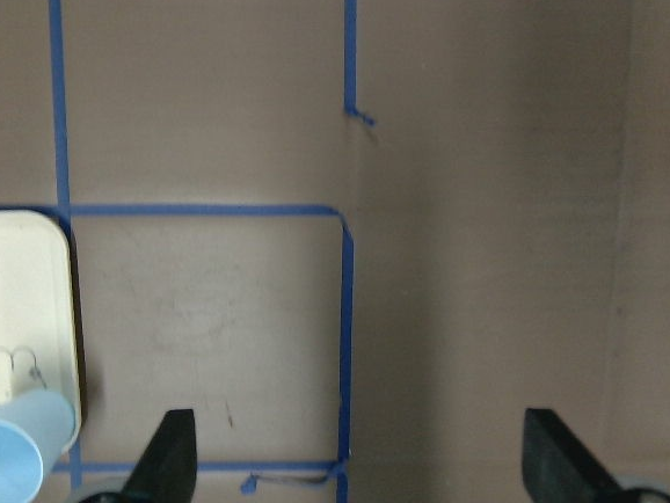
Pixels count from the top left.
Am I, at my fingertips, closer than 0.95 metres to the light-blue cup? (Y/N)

Y

